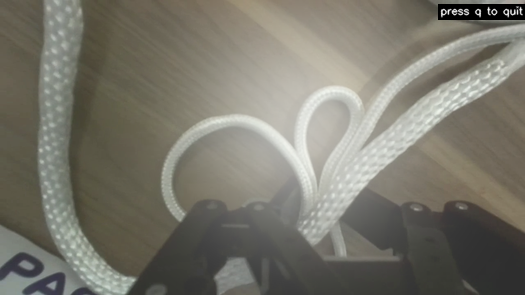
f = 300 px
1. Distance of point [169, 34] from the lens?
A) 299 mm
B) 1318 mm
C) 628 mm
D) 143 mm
D
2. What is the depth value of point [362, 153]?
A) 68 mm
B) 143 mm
B
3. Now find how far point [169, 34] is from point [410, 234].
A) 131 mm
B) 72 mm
A
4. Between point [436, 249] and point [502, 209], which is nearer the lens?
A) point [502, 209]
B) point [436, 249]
B
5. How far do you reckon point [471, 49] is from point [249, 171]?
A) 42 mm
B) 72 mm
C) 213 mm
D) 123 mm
D
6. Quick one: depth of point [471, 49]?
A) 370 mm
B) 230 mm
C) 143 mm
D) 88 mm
C
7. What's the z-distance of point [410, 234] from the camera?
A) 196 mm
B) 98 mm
B
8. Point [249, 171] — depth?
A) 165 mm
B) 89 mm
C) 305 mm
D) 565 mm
A
